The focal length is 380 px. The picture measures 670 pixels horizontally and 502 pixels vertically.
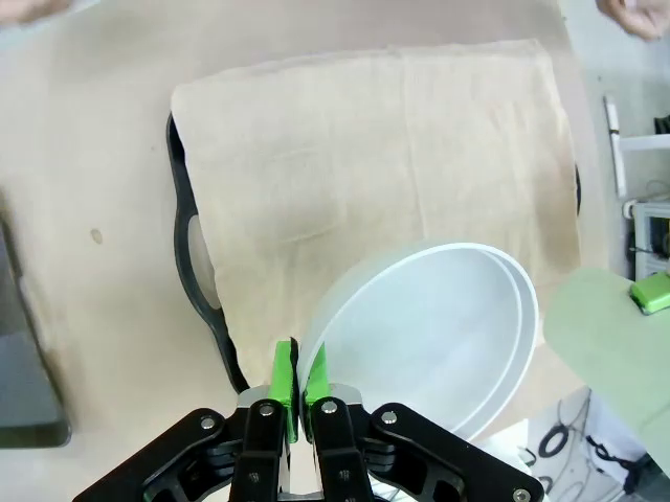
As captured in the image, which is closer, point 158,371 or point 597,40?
point 158,371

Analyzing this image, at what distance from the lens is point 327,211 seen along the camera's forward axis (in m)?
0.342

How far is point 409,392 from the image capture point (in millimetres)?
180

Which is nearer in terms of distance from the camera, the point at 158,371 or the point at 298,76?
the point at 298,76

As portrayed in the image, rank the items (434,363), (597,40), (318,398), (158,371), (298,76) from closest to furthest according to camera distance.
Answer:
(318,398), (434,363), (298,76), (158,371), (597,40)

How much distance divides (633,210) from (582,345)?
193.2 centimetres

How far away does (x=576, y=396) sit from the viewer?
165.4 centimetres

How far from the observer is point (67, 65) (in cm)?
27.9

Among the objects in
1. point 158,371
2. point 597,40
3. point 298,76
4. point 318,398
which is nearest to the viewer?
point 318,398

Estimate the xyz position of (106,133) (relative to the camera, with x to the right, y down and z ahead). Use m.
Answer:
(-0.206, -0.117, 0.300)

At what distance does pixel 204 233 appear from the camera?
0.320 m

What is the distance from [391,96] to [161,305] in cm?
29.4

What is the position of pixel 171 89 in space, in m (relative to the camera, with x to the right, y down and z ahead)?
(-0.143, -0.156, 0.306)

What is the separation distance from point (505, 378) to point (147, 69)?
37.3 centimetres

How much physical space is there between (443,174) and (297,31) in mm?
199

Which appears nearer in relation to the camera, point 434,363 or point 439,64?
point 434,363

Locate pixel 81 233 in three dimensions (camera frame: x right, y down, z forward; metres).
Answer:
(-0.235, -0.024, 0.310)

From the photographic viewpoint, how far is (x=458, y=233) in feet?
1.212

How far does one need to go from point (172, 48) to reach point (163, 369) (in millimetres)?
312

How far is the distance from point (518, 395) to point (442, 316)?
36.0 cm

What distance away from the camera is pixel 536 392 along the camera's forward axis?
43.5cm

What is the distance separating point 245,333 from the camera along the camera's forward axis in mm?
337

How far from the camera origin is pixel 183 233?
0.986 ft
